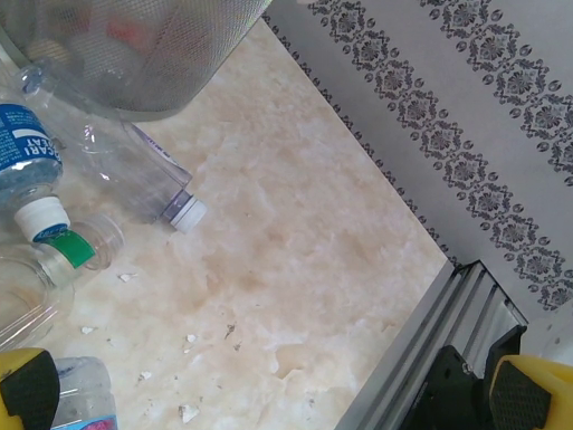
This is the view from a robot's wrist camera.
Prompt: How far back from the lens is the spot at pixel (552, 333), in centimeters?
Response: roughly 35.8 cm

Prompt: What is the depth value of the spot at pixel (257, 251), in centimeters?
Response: roughly 44.7 cm

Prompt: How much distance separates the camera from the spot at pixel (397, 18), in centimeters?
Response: roughly 65.6 cm

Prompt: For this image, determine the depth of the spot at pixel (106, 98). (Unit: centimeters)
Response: roughly 39.4 cm

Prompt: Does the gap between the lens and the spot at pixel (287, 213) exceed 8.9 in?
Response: yes

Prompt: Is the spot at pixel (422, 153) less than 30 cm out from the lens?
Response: no

